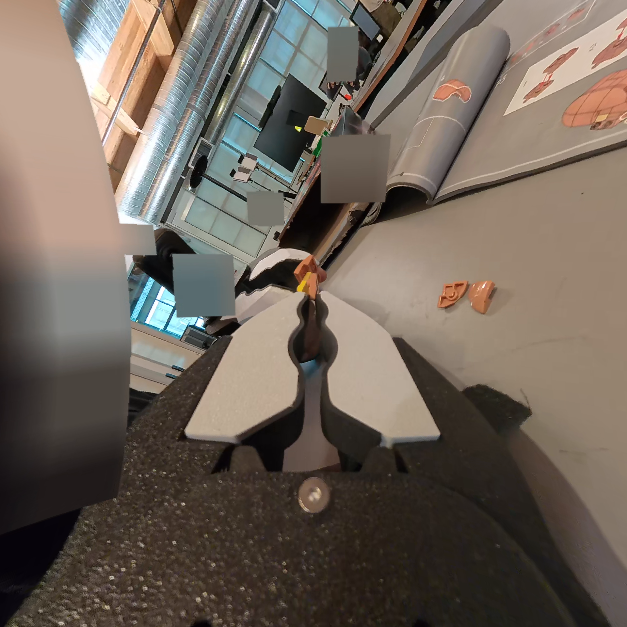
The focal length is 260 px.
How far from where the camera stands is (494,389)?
0.116 meters

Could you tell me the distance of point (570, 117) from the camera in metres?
0.138

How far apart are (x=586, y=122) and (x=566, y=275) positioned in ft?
0.276

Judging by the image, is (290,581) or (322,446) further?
(322,446)

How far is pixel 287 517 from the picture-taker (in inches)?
1.83

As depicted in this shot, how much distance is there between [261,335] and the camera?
3.77 inches

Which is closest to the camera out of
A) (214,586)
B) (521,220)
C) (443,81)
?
(214,586)

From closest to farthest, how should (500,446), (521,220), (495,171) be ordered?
1. (500,446)
2. (521,220)
3. (495,171)

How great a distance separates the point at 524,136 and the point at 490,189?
1.23 inches

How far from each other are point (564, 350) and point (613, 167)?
0.275 ft

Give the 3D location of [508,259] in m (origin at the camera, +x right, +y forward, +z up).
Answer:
(0.102, 0.137, 0.028)

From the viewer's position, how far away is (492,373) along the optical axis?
0.392 ft

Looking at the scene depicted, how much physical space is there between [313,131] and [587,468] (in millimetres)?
3873

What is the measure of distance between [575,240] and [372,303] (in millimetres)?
146

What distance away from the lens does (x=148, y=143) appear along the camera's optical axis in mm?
3868

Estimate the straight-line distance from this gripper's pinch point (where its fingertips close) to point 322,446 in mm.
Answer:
138

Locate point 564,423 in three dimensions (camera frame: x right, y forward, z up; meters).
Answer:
(0.086, 0.090, -0.038)

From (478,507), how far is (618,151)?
159mm

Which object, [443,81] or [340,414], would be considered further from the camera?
[443,81]

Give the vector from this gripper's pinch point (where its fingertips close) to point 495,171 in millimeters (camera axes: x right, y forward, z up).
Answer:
(116, 24, 81)

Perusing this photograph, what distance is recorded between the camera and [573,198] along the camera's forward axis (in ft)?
0.397

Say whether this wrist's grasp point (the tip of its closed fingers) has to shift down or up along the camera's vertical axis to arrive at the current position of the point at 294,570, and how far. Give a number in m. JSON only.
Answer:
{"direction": "down", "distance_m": 0.050}

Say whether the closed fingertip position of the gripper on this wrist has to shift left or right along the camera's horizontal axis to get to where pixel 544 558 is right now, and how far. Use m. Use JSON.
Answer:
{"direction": "right", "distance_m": 0.040}

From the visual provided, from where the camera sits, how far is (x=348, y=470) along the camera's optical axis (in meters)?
0.172

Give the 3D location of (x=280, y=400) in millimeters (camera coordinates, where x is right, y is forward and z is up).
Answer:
(-9, 72, -24)

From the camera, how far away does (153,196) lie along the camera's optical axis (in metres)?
4.508

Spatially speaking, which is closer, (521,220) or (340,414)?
(340,414)
